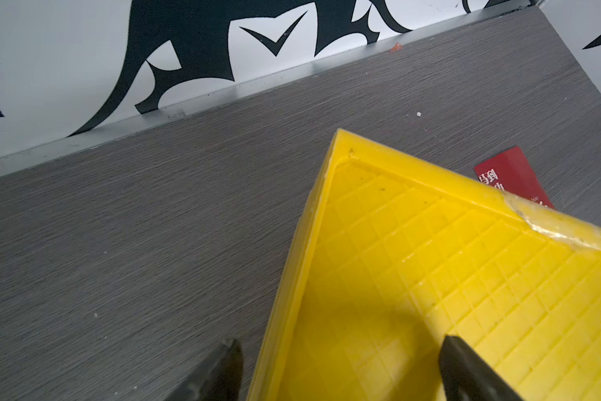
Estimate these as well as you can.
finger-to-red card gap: 42 cm
